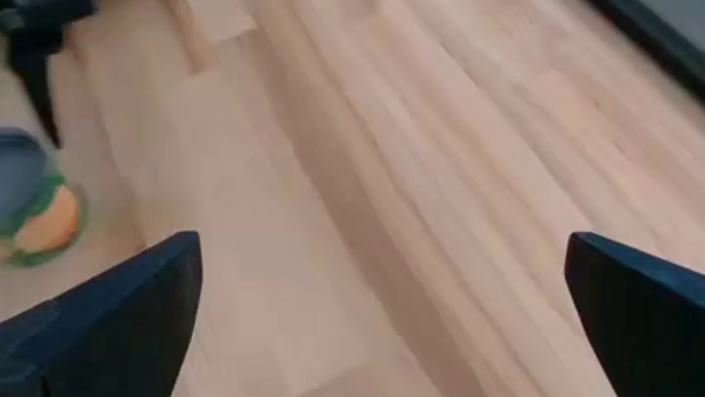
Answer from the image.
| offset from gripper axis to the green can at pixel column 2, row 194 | left 19 cm / down 6 cm |
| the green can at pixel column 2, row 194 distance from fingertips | 27 cm |
